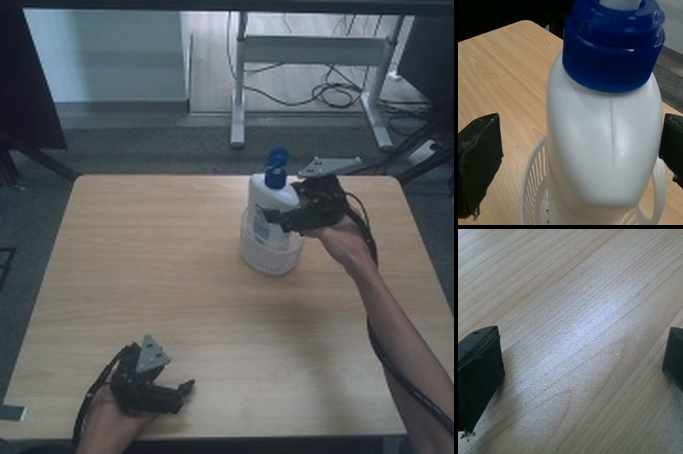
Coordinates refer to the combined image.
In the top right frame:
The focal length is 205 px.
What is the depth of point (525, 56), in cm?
44.5
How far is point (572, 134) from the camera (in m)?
0.06
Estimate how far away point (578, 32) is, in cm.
6.6
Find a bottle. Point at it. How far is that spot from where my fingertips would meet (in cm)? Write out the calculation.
Where the fingertips would meet: at (578, 124), depth ≈ 11.2 cm
Bottle: at (603, 144), depth ≈ 5.9 cm
Forward = object depth - fingertip depth = 5.9 - 11.2 = -5.3 cm
Right of the fingertips ≈ 0.3 cm
Down from the fingertips ≈ 0.3 cm
Total distance = sqrt(forward^2 + right^2 + down^2) = sqrt((-5.3)^2 + 0.3^2 + 0.3^2) = 5.3 cm
